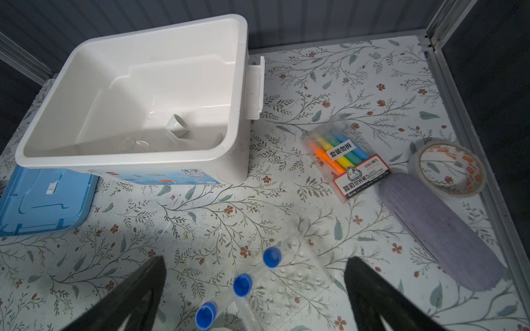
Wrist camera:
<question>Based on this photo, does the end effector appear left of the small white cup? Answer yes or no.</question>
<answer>no</answer>
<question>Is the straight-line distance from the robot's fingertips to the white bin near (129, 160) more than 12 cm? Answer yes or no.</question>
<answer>yes</answer>
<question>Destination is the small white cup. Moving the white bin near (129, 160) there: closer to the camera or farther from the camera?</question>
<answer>farther</answer>
